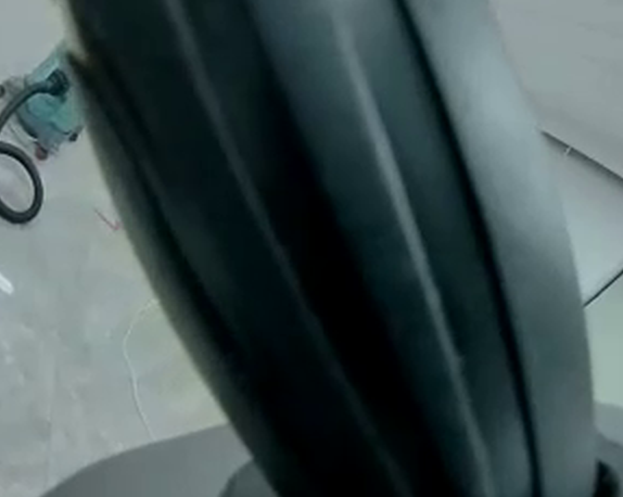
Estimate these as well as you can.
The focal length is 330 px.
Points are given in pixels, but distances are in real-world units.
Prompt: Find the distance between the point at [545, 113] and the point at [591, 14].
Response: 1.03 metres.

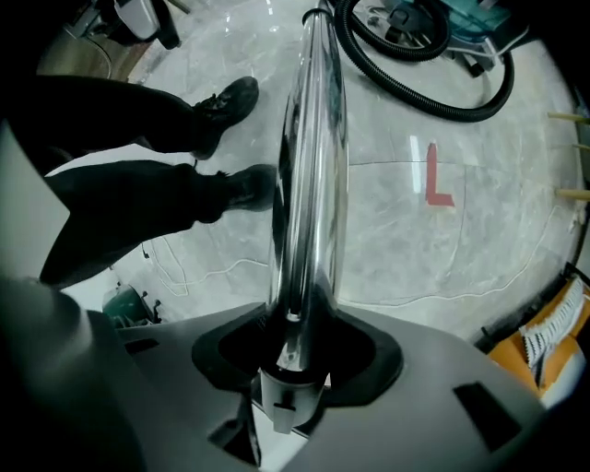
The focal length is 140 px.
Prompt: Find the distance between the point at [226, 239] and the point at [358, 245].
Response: 0.42 metres.

